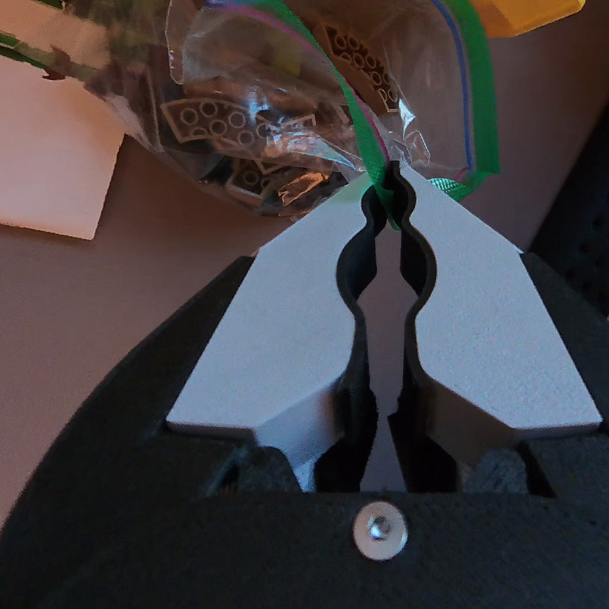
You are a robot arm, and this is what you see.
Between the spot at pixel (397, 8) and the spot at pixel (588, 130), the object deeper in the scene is the spot at pixel (588, 130).
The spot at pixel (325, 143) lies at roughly 16.3 centimetres from the camera.
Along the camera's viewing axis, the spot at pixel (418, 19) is 14.0 centimetres out.
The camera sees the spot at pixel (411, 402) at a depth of 31.4 centimetres.
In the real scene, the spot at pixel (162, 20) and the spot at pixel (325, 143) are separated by 8.1 centimetres, point to point.
